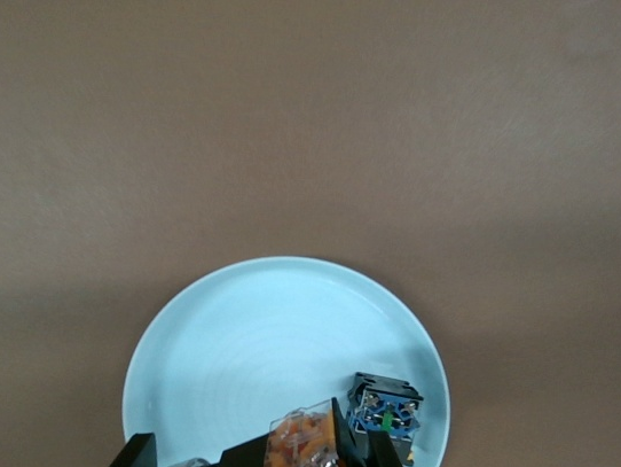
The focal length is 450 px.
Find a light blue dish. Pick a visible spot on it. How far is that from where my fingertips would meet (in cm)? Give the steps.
Where the fingertips would meet: pixel (262, 448), depth ≈ 16.4 cm
Light blue dish: pixel (269, 337), depth ≈ 26.3 cm
Forward = object depth − fingertip depth = 26.3 − 16.4 = 9.9 cm
Right of the fingertips ≈ -0.2 cm
Down from the fingertips ≈ -2.8 cm
Straight-line distance = √(forward² + right² + down²) = √(9.9² + (-0.2)² + (-2.8)²) = 10.3 cm
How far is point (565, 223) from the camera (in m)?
0.253
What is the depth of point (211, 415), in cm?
26.9
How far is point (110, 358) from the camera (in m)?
0.267
